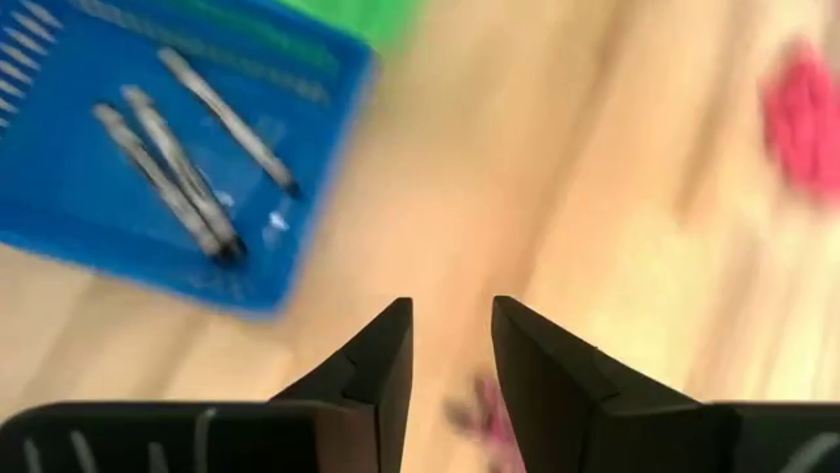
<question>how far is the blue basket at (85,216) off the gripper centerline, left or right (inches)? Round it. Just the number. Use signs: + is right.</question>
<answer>-6</answer>
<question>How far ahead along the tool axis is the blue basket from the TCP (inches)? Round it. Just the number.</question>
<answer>3</answer>
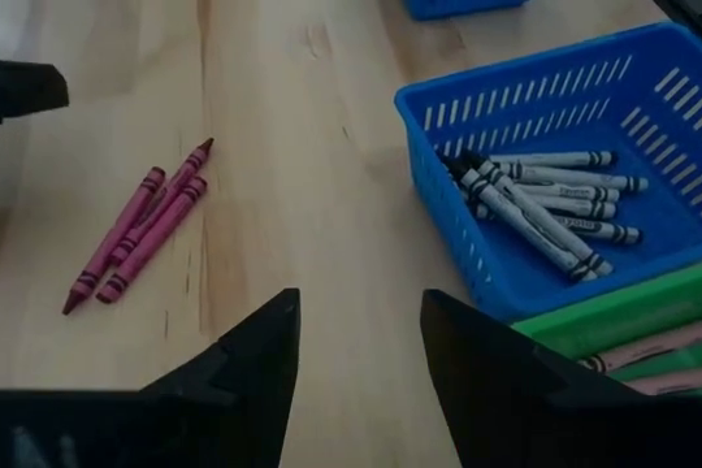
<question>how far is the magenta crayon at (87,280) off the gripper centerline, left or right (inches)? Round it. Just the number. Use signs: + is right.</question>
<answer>-5</answer>
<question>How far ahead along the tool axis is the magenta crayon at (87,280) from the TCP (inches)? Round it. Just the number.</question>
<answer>4</answer>
